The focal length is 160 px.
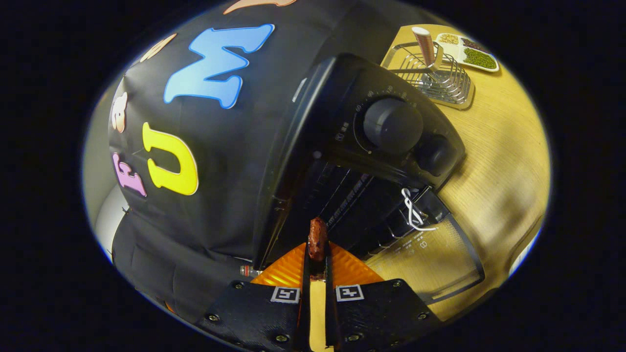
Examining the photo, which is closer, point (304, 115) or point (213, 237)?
point (304, 115)

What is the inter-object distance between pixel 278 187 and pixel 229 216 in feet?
1.80

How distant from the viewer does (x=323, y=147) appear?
0.310 feet

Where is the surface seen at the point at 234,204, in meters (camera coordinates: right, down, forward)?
(-0.294, 0.105, 0.524)

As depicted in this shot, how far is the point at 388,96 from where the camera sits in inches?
2.99

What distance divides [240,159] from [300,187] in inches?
16.15

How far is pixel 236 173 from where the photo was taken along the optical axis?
0.47 m

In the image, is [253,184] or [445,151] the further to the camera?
[253,184]

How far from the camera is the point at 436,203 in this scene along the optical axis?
0.13 m

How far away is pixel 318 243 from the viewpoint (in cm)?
11.2

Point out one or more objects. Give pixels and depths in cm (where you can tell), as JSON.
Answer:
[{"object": "wire rack", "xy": [433, 74]}, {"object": "reddish-brown food", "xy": [317, 238], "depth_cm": 11.5}, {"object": "lowered door", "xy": [430, 259]}, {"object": "large round grey knob", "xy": [392, 125], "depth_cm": 7.7}, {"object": "smaller dark knob", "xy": [434, 153], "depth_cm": 9.9}, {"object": "white cord", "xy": [413, 213]}]

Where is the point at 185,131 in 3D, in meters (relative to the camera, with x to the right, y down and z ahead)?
(-0.423, -0.180, 0.361)

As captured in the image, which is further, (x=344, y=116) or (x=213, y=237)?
(x=213, y=237)

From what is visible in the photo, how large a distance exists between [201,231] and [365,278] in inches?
28.32

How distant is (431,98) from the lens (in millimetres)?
150

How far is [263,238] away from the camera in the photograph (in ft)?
0.52

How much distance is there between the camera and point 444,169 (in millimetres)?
109

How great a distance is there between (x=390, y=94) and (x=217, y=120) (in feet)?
1.52
